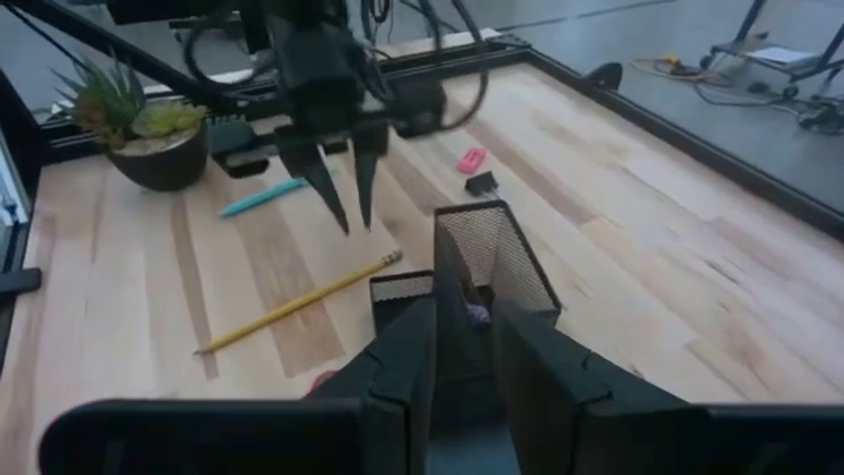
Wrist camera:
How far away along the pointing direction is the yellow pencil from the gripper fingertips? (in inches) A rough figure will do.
9
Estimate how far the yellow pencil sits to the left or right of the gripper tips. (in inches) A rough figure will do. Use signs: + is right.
-5
